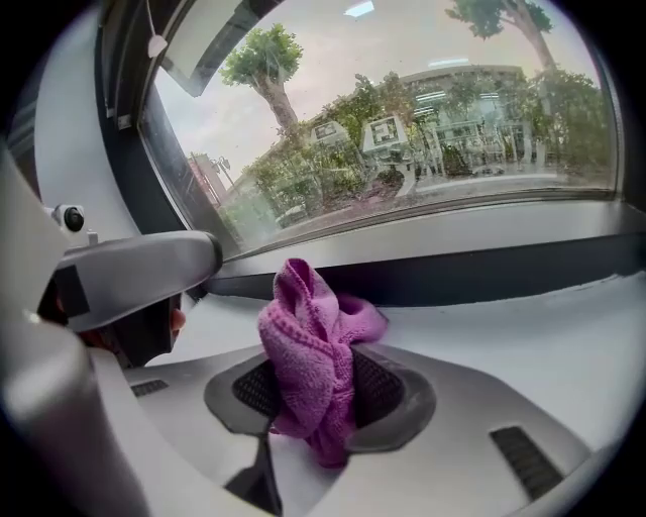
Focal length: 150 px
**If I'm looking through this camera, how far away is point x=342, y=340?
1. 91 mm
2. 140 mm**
1

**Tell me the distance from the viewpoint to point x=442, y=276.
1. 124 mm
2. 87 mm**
2

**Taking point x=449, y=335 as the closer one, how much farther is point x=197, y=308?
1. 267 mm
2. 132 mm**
1

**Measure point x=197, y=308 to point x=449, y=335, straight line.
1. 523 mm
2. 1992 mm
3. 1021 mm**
1

